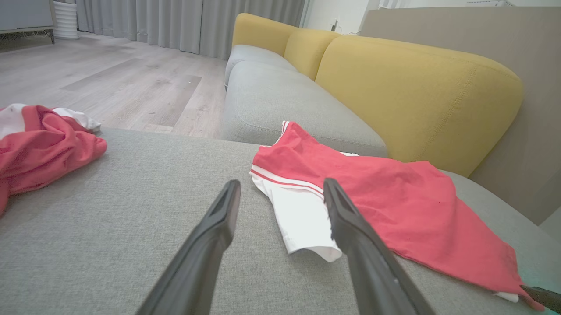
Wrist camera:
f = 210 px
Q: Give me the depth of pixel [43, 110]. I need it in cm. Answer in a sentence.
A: The z-distance from the camera to pixel [43, 110] is 22.5 cm.
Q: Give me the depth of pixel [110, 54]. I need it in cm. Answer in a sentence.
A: The z-distance from the camera to pixel [110, 54] is 213.7 cm.
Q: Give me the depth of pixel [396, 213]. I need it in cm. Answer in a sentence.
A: The z-distance from the camera to pixel [396, 213] is 31.3 cm.
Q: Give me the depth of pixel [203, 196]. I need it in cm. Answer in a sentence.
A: The z-distance from the camera to pixel [203, 196] is 26.0 cm.
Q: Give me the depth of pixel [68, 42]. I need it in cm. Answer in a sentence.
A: The z-distance from the camera to pixel [68, 42] is 214.0 cm.
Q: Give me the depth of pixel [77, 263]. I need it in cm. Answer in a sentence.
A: The z-distance from the camera to pixel [77, 263] is 16.8 cm.
